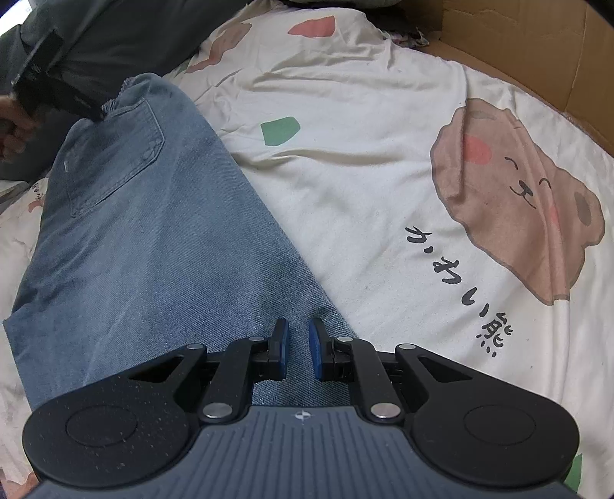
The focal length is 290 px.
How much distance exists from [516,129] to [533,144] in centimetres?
2.3

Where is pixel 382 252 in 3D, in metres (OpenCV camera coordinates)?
(0.046, -0.004, 0.170)

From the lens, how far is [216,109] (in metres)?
0.284

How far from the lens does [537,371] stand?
11.3 centimetres

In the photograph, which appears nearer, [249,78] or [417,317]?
[417,317]

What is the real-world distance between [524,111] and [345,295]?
291mm

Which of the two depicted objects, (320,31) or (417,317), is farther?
(320,31)

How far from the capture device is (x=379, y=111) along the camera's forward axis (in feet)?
0.767

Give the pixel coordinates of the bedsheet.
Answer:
(364, 173)

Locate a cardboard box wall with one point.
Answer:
[519, 50]

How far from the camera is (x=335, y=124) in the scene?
23.2 cm

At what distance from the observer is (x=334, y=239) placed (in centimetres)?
17.4

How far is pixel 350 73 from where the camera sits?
0.890 feet

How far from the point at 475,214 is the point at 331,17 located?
0.349 m

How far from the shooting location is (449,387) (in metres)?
0.060

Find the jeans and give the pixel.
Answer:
(154,238)

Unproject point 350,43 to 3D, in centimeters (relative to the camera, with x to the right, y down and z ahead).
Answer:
(5.7, -28.8, 29.6)

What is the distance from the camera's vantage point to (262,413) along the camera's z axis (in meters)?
0.055

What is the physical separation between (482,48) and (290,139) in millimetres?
393

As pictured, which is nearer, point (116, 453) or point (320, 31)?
point (116, 453)
